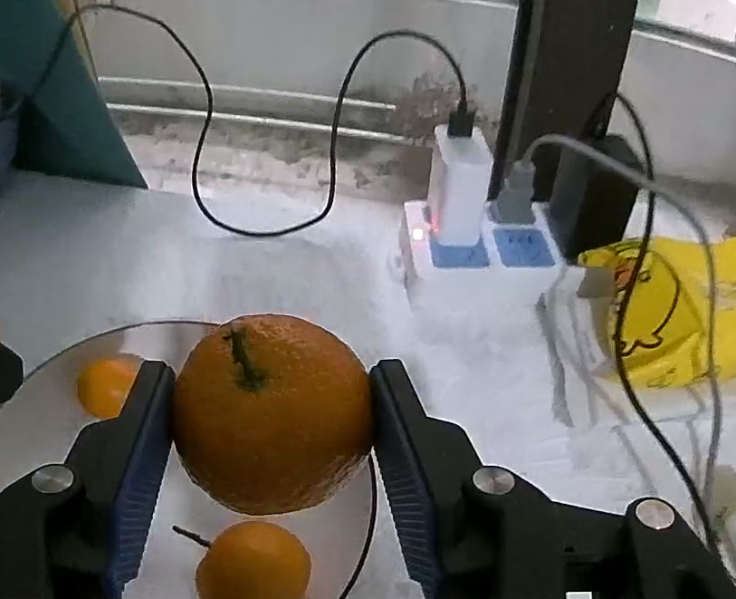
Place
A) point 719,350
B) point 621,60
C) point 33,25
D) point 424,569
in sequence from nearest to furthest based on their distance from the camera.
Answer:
point 424,569
point 719,350
point 33,25
point 621,60

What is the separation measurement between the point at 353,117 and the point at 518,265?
1.537 meters

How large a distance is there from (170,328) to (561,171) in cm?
23.7

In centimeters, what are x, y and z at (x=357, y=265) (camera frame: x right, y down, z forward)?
(-0.7, -2.1, 34.9)

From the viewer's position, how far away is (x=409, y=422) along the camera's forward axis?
0.099 meters

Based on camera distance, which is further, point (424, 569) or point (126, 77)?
point (126, 77)

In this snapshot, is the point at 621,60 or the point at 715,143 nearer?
the point at 621,60

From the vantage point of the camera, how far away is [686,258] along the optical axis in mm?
261

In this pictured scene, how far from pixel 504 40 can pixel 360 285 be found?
150.9cm

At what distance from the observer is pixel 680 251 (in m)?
0.266

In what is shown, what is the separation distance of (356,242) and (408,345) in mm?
90

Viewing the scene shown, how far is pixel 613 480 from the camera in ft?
0.818

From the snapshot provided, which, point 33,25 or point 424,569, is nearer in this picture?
point 424,569

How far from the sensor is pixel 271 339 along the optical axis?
0.356ft

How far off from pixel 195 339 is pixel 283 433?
180 millimetres

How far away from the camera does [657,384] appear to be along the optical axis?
0.839ft

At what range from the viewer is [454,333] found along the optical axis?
0.312m

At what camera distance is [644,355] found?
253 millimetres

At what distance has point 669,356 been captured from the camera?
23.9 centimetres

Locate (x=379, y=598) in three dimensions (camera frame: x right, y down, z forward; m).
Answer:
(0.010, 0.124, 0.209)

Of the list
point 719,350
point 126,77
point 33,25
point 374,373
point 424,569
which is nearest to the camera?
point 424,569

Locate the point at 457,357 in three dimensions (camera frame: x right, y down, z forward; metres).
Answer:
(0.049, 0.032, 0.301)
